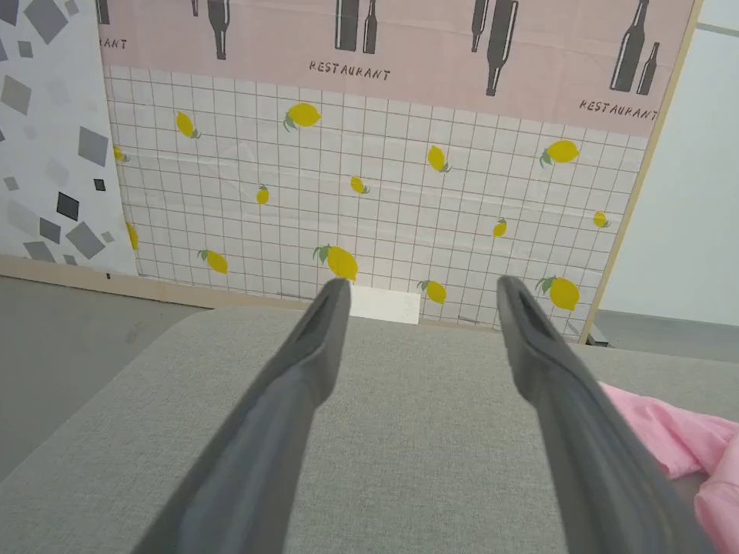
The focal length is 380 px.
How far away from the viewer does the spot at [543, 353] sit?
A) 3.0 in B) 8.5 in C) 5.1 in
A
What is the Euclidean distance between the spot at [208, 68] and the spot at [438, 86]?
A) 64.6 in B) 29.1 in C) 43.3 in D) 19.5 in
D
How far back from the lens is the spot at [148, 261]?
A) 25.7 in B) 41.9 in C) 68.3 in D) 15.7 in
B
